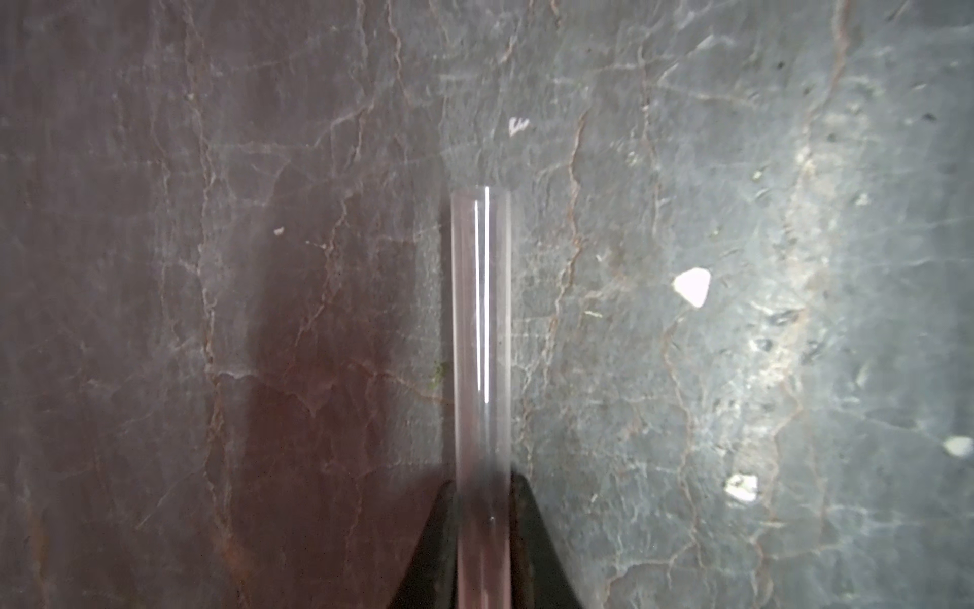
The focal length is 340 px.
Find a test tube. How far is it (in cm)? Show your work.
Position in the image: (488, 349)
Opposite edges: (455, 397), (510, 397)
Span in the image = 510 − 455 = 55 px
Actual span ≈ 1.6 cm
Distance from the camera = focal length × actual span ÷ span in the image = 340 × 1.6 ÷ 55 = 9.9 cm
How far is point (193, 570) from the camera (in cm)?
12.5
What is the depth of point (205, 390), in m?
0.120
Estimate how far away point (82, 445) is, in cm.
13.4
